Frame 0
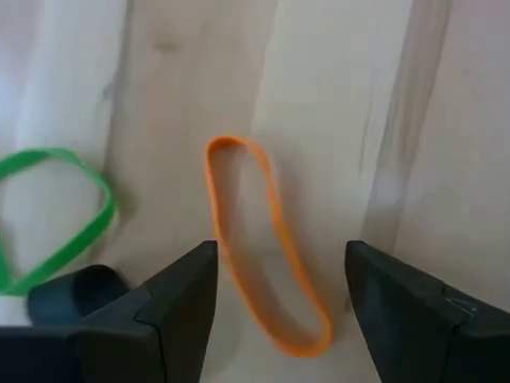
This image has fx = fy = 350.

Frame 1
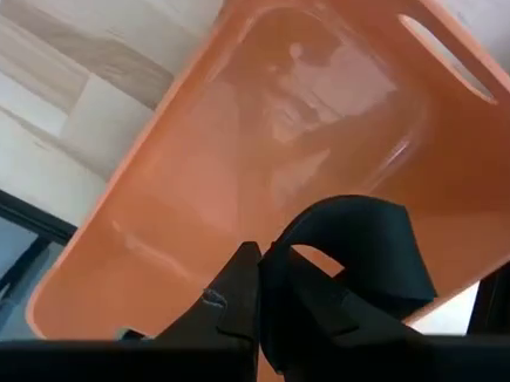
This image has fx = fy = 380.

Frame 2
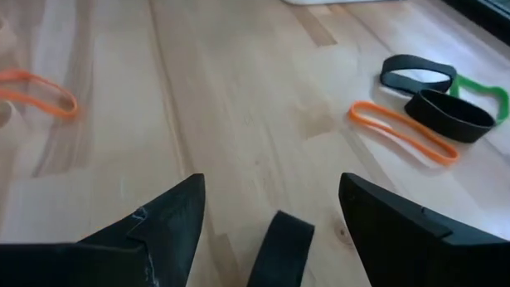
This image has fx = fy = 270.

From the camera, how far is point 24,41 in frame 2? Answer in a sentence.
It's roughly 23 centimeters from the lens.
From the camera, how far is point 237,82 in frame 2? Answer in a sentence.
That's 22 centimeters.
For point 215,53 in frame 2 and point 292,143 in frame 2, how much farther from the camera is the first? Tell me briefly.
Just about 5 centimeters.
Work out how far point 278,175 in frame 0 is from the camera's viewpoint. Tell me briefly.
12 centimeters, roughly.
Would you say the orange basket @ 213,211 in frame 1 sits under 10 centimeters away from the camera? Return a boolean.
False
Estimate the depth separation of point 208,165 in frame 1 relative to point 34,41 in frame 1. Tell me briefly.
Around 4 centimeters deeper.
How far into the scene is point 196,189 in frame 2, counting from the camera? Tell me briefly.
Close to 9 centimeters.
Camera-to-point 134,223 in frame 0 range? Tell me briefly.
Roughly 12 centimeters from the viewpoint.
